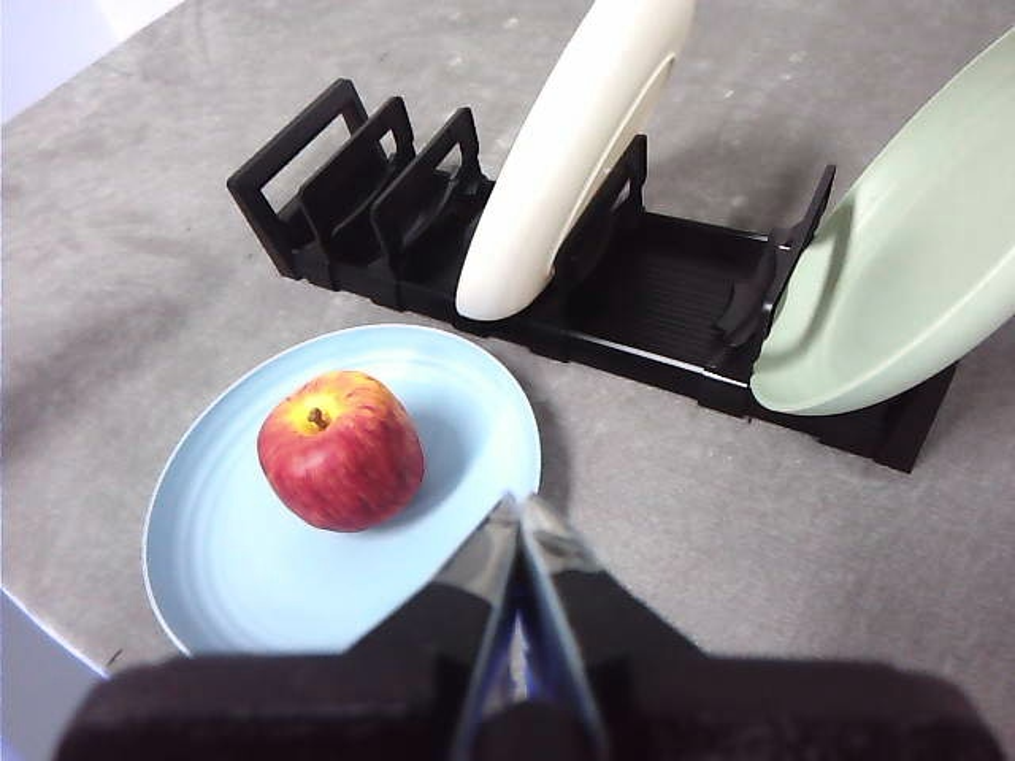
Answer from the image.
For the apple to get to the sage-green plate @ (904, 278), it must be dragged across the image to the right.
The blue plate @ (241, 577), when compared with the sage-green plate @ (904, 278) in the photo, sits on the left.
the on-screen vertical direction for getting the apple to the sage-green plate @ (904, 278) is up
For the apple versus the blue plate @ (241, 577) in the camera frame, the vertical direction is up.
